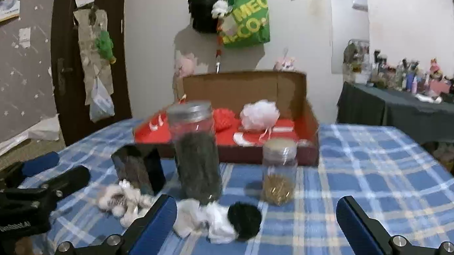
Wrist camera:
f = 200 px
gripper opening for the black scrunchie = 3.3 centimeters.
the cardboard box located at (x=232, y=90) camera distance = 56.2 centimeters.
